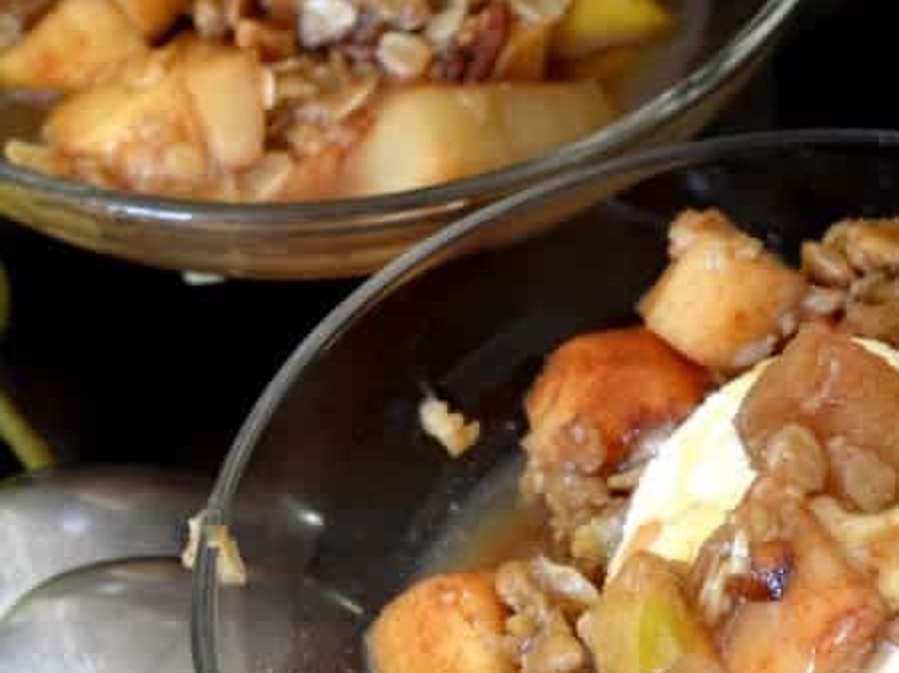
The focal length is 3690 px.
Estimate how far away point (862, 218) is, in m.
0.494
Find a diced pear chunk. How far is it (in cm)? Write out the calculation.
Pixel: (466, 130)
Edges: (344, 160), (608, 102)
Size in the image = sqrt((608 - 344)^2 + (160 - 102)^2) = 270 px
Physical size ≈ 3.8 cm
Depth = focal length * physical size / size in the image = 3690 * 3.8 / 270 = 51.9 cm
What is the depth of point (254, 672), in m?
0.446
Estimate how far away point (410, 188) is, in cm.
50.8
